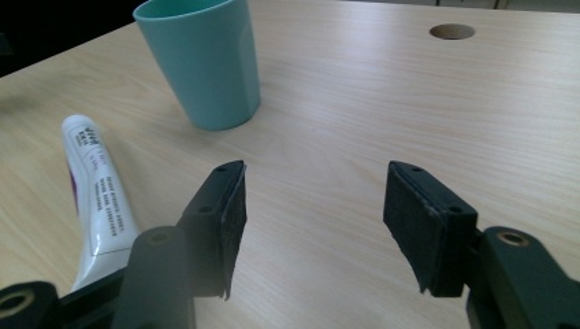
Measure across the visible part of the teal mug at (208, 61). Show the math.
Real size ≈ 7.5 cm
Endpoints: (161, 68), (255, 55)
Apparent size = √((255 − 161)² + (68 − 55)²) = 95 px
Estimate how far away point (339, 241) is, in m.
0.170
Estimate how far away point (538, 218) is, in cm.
16.2
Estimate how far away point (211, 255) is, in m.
0.071
